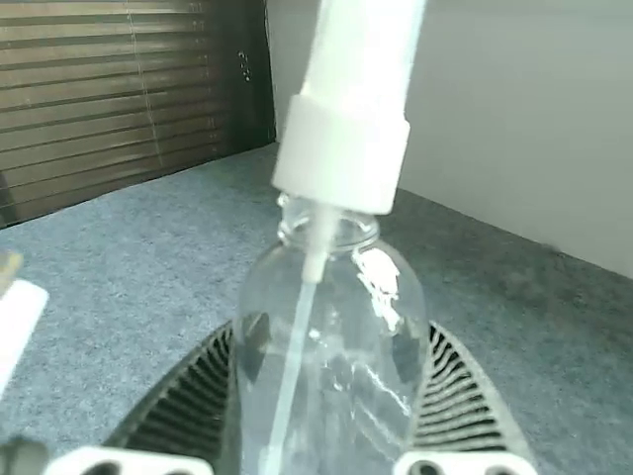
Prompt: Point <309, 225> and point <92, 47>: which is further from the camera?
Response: Point <92, 47> sits farther back.

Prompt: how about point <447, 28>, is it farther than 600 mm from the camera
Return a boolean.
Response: False

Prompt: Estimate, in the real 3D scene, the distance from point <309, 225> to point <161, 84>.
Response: Looks like 605 mm.

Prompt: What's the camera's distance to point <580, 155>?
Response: That's 404 mm.

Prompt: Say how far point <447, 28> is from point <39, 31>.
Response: ~448 mm

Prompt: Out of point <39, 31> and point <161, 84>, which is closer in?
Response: point <39, 31>

